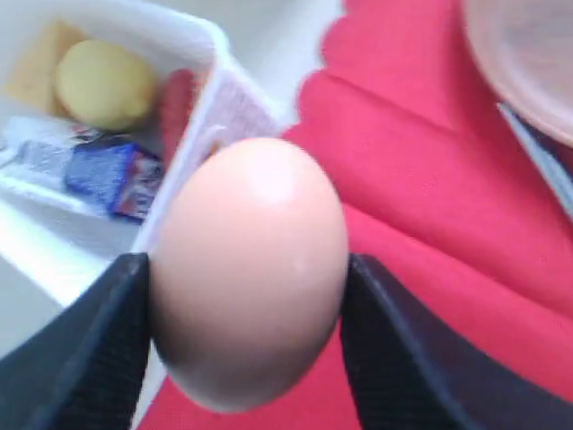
approx. length of the tan egg (centimetres):
5.5
the tan egg_width (centimetres):
3.9
the tan egg z distance from camera (centimetres):
9.9
